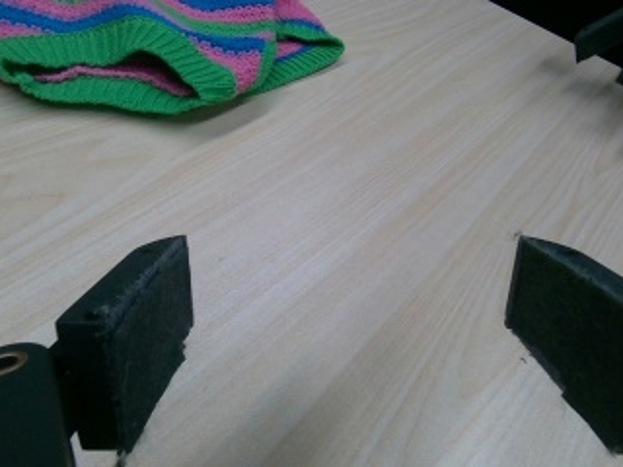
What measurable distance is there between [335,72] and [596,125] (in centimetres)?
20.0

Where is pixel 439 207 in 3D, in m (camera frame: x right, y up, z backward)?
(0.066, 0.014, -0.219)

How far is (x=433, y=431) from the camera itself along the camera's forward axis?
145mm

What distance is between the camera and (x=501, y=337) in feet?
0.575

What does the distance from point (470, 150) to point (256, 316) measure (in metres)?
0.173

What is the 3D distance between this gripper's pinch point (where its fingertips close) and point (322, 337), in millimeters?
56

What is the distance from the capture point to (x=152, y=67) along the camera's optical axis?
22.1 centimetres

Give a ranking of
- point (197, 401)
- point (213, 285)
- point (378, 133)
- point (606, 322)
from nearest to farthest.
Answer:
point (606, 322) → point (197, 401) → point (213, 285) → point (378, 133)

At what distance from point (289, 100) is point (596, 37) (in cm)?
25.8

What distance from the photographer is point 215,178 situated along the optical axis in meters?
0.199

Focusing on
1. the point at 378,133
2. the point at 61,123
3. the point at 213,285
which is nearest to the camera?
the point at 213,285

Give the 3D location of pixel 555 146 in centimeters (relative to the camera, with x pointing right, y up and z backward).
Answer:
(16.4, 5.8, -28.1)

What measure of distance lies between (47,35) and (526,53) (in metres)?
0.363

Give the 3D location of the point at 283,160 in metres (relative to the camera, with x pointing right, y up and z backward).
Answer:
(-0.014, 0.037, -0.217)

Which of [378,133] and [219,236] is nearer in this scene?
[219,236]

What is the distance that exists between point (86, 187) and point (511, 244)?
0.201 meters

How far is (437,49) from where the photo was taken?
0.337 metres

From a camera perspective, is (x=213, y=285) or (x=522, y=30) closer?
(x=213, y=285)

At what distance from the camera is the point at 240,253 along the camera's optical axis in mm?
175

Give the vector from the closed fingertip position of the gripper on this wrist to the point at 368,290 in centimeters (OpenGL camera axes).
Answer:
(1.4, -1.6, -6.3)

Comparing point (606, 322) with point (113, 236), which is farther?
point (113, 236)

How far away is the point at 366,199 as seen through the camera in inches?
8.32

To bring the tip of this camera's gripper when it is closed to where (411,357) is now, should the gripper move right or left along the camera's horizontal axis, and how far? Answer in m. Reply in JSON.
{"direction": "right", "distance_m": 0.028}

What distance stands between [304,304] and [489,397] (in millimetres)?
78

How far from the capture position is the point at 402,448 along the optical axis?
13.9 cm

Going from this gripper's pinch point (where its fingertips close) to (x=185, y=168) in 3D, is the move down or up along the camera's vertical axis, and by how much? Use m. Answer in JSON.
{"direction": "up", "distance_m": 0.038}

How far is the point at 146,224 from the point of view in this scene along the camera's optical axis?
0.175 m
